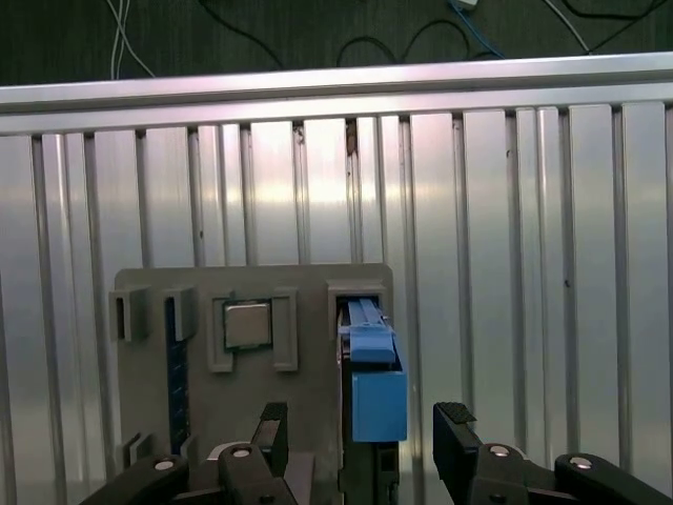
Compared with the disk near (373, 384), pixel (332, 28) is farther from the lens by 98.1 cm.
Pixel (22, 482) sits 32.3 cm from the camera.
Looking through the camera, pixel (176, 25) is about 114.5 cm away.
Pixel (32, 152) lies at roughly 31.7 cm from the camera.
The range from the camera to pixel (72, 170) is 31.7 cm.
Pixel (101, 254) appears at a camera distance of 32.0 cm.
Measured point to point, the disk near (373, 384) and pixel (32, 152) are 32.2 cm apart.
